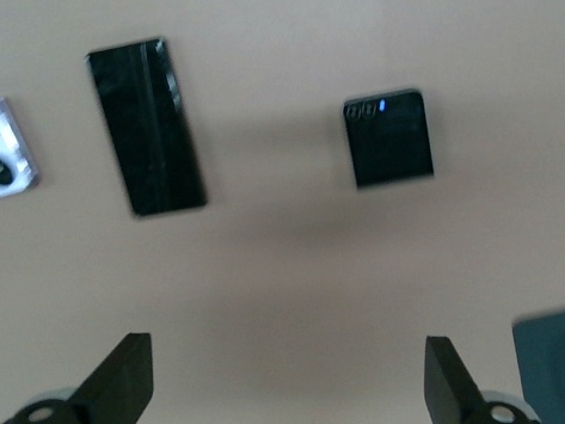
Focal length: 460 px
Figure out whether the point located at [390, 137] lies left or right of the hand. Right
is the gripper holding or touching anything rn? No, the jaws are open with nothing between them.
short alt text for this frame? Phone-like devices on a beige surface
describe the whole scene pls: A plain beige surface has a long glossy black phone-like device at upper left and a shorter black one with camera lenses and a small blue light at upper right. A silvery object with a dark round spot is cut off at the left edge, and a dark teal object is cut off at the lower right. Two black gripper fingers come in from the bottom.
